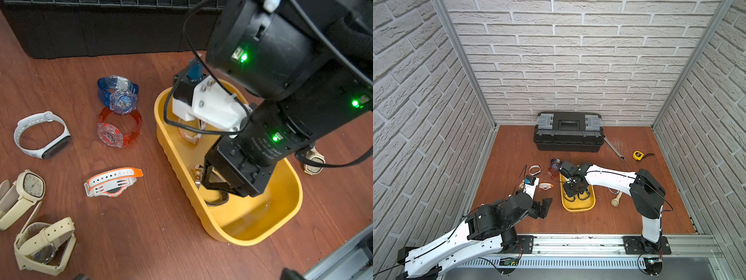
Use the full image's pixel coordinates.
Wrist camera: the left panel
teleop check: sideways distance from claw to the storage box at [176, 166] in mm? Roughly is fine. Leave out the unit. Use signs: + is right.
-19
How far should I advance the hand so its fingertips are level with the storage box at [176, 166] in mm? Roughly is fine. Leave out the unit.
196
